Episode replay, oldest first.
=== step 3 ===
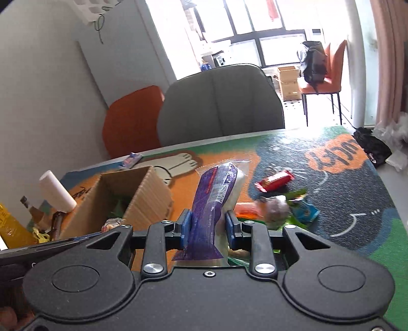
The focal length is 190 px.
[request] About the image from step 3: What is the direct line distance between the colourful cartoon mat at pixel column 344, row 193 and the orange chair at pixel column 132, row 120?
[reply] 97.8 cm
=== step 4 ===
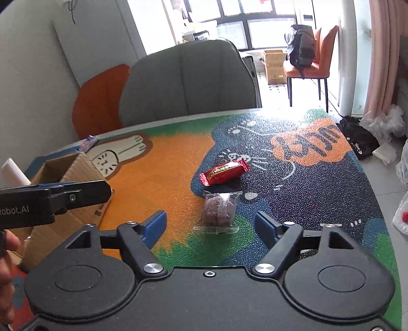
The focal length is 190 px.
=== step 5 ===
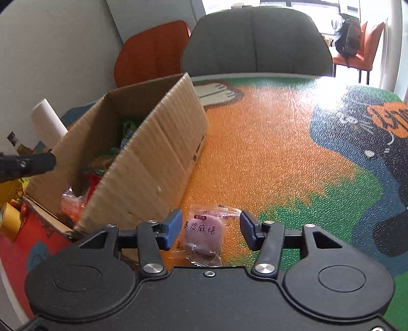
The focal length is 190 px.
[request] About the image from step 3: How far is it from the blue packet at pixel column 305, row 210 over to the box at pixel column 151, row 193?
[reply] 24.3 cm
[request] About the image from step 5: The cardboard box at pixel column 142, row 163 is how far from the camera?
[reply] 13.6 cm
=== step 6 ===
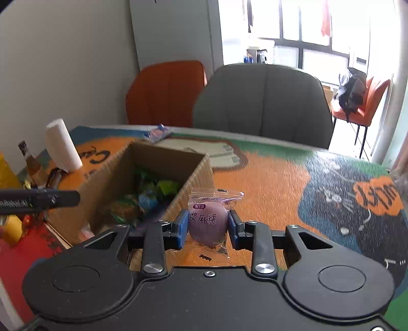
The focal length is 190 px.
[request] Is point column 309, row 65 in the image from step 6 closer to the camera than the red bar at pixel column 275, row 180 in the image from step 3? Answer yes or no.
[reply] no
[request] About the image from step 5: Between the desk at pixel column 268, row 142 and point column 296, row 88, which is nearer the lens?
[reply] the desk at pixel column 268, row 142
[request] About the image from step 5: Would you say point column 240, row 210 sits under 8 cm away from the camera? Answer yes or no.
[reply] no
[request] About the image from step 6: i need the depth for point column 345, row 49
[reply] 189.5 cm
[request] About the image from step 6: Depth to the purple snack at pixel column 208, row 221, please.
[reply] 12.7 cm
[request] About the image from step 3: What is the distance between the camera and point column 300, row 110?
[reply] 200.8 cm
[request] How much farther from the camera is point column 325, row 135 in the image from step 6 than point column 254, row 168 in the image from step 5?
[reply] 28.0 cm
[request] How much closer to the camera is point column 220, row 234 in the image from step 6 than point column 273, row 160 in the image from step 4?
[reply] 16.0 cm
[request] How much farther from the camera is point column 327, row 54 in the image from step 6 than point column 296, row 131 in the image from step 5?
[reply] 185.8 cm
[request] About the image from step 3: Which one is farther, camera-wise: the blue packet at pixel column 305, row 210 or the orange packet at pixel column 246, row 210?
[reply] the orange packet
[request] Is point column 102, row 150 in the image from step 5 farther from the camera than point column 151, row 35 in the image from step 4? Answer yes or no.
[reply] no
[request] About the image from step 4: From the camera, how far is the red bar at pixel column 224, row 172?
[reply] 26.6 cm
